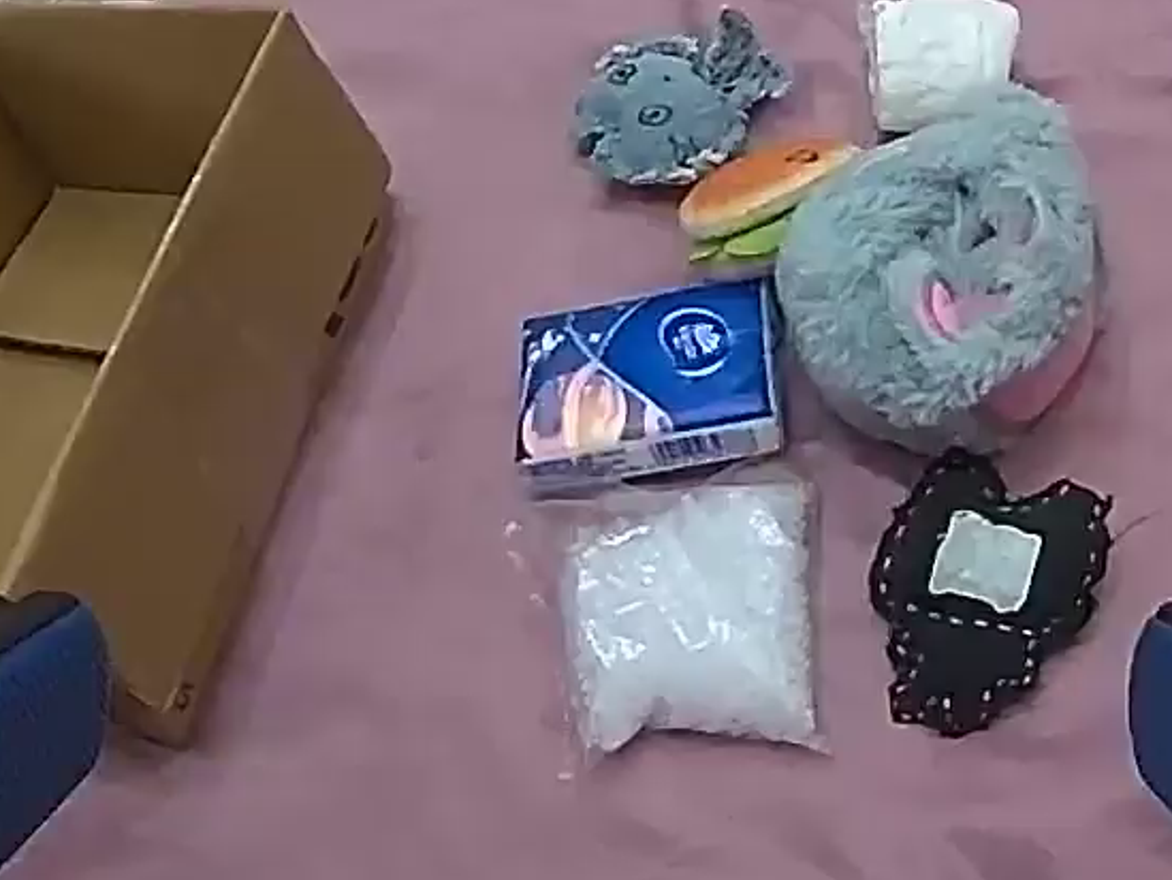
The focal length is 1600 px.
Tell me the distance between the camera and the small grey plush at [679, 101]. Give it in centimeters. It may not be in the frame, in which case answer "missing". 49.3 centimetres
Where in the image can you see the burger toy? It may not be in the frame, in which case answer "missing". [765, 197]
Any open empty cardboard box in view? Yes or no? Yes
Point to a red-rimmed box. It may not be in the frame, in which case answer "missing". missing
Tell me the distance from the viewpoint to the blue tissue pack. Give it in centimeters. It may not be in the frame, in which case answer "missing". 41.9 centimetres
